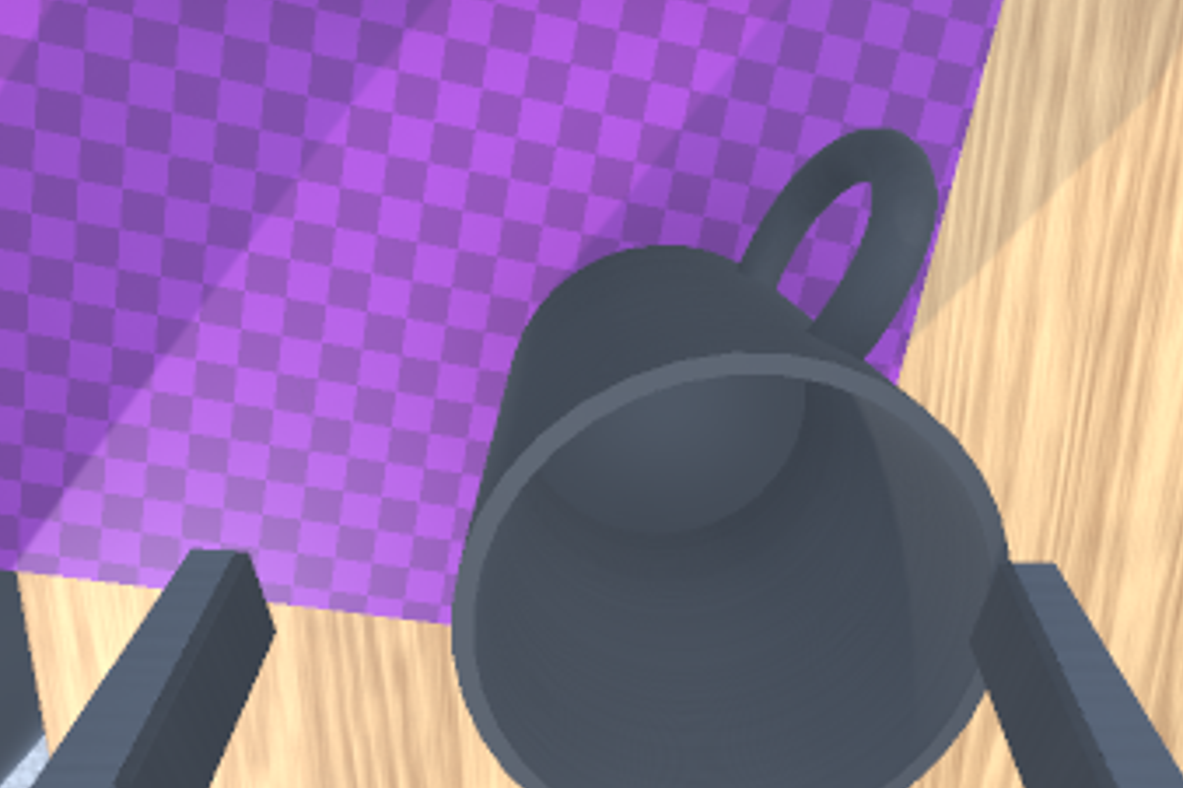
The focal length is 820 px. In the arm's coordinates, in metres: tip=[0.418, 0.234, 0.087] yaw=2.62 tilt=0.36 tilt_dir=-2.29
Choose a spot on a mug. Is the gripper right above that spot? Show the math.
Mug: at (726, 541)
Spot straight below the gripper: (600, 374)
Gap right in the image ≈ 0.032 m
Gap up in the image ≈ -0.042 m
Image right, in the arm's axes = (cos(yaw), sin(yaw)) = (cos(2.62), sin(2.62)) = (-0.867, 0.498)
Image up, in the arm's axes = (-sin(yaw), cos(yaw)) = (-0.498, -0.867)
Move = gap right · image right + gap up · image up = 0.032 · (-0.867, 0.498) + (-0.042) · (-0.498, -0.867) = (-0.007, 0.052) m
Goal = tip + move = (0.418, 0.234) + (-0.007, 0.052) = (0.411, 0.286) m
Distance to move = √((-0.007)² + 0.052²) = 0.052 m
Lined up (within 0.02 m)? 0.052 ≥ 0.02, so no
